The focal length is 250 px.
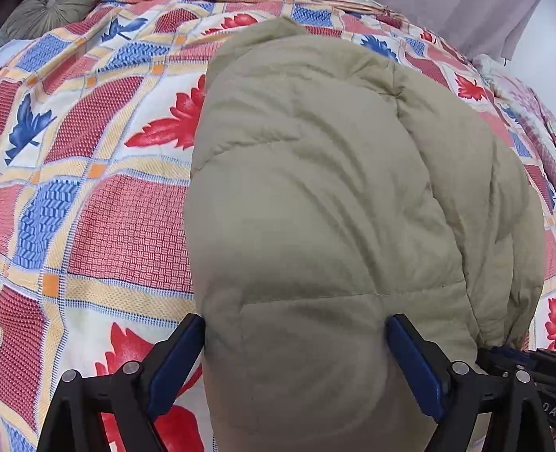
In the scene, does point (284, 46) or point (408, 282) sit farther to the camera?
point (284, 46)

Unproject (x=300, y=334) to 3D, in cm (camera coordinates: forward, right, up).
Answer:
(8.7, 0.8, -4.1)

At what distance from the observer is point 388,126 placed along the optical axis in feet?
0.38

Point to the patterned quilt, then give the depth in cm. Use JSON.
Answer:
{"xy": [105, 223], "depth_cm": 17.7}

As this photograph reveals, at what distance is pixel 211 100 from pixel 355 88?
88 millimetres

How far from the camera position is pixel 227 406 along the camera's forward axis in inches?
3.48

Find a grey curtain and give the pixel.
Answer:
(484, 6)

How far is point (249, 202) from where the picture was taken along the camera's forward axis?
10.0cm

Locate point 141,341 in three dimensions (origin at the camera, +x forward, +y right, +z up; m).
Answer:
(0.147, -0.102, -0.082)

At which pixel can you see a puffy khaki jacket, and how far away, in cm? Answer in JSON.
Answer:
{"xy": [325, 198], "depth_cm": 10.1}

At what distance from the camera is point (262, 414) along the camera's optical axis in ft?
0.27

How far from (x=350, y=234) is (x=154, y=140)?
0.23 metres

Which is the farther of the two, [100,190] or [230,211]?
[100,190]

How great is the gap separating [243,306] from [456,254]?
0.371 feet

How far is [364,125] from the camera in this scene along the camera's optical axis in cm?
11.2

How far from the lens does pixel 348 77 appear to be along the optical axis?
130 millimetres

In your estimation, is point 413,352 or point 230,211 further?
point 230,211

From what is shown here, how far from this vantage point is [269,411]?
8.2 centimetres

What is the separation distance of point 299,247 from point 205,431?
0.16 metres

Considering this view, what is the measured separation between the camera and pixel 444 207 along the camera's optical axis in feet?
0.38
